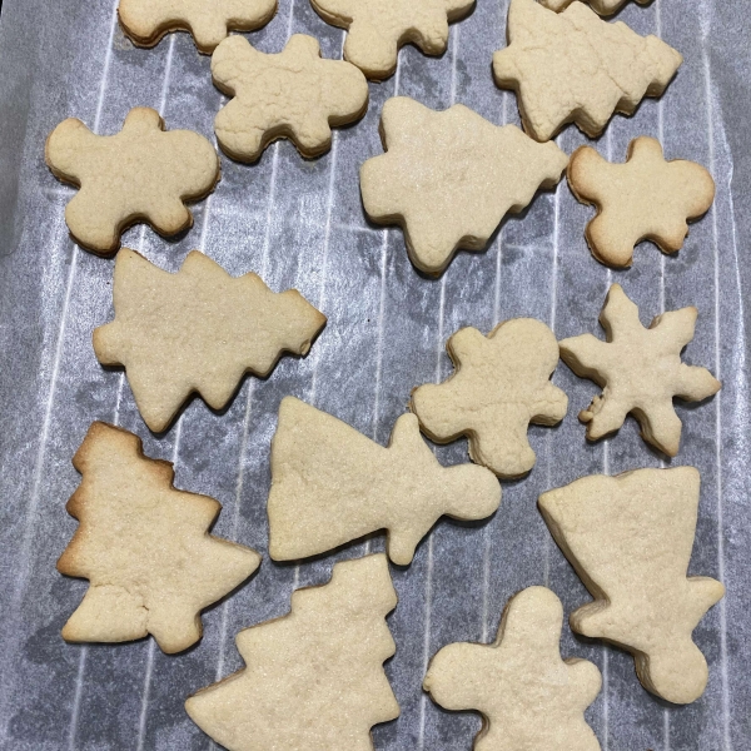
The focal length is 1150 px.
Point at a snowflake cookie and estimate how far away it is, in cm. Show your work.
Location: (638, 371)
Edge pixels: (607, 293), (676, 453)
Size in the image = sqrt((676 - 607)^2 + (453 - 293)^2) = 174 px
True size: about 7.0 cm
Depth = focal length * true size / size in the image = 1150 * 7.0 / 174 = 46.3 cm
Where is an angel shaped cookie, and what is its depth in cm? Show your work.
Location: (637, 570)
Edge pixels: (607, 477), (685, 702)
Size in the image = sqrt((685 - 607)^2 + (702 - 477)^2) = 238 px
True size: about 9.2 cm
Depth = focal length * true size / size in the image = 1150 * 9.2 / 238 = 44.5 cm
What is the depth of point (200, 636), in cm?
42.9
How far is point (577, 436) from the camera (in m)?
0.462
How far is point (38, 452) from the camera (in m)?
0.436
